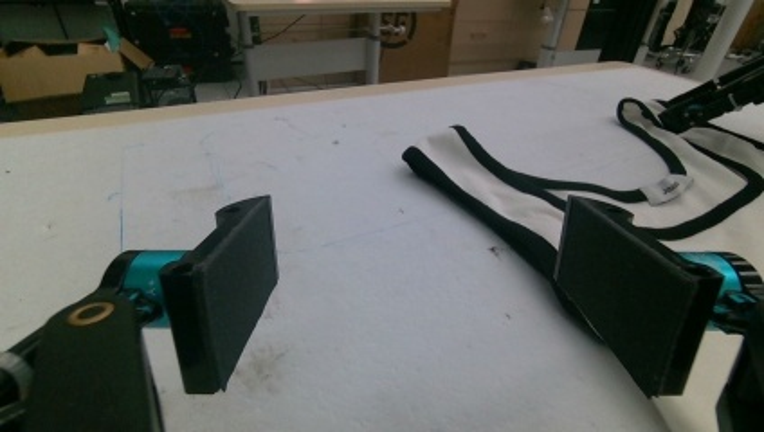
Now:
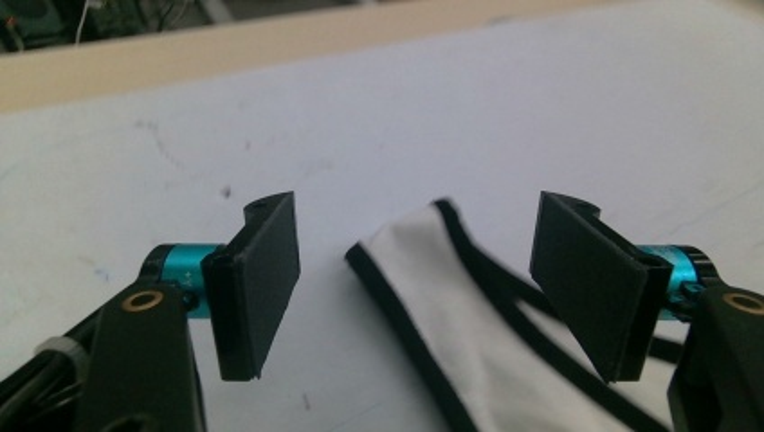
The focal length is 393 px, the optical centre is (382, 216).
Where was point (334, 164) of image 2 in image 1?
[398, 133]
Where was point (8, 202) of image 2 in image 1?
[213, 145]
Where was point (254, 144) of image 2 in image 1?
[347, 126]
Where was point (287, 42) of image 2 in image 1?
[357, 89]
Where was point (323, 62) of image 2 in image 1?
[382, 96]
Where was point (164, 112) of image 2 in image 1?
[290, 115]
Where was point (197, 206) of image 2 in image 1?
[320, 147]
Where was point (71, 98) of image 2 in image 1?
[234, 110]
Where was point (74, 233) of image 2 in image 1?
[253, 155]
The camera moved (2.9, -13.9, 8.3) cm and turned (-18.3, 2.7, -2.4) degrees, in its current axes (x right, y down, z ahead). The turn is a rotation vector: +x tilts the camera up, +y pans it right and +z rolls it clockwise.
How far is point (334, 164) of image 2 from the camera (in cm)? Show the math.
Same point in image 1: (398, 133)
Lens distortion: small
Without the rotation = (398, 133) rotated by (18.3, -2.7, 2.4) degrees = (387, -12)
Disparity in y = -12 − 164 = -176 px
Pixels from centre = -12 − 216 = -228 px
Depth = (focal length × move down − pixels from centre × move ahead) / disparity = (393 × (-13.9) − (-228) × 8.3) / (-176) = (-5462.7 − (-1892.4)) / (-176) = -3570.3 / (-176) = 20.3 cm
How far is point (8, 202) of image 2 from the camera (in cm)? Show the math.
Same point in image 1: (213, 145)
Lens distortion: small
Without the rotation = (213, 145) rotated by (18.3, -2.7, 2.4) degrees = (174, -10)
Disparity in y = -10 − 202 = -212 px
Pixels from centre = -10 − 216 = -226 px
Depth = (focal length × move down − pixels from centre × move ahead) / disparity = (393 × (-13.9) − (-226) × 8.3) / (-212) = (-5462.7 − (-1875.8)) / (-212) = -3586.9 / (-212) = 16.9 cm
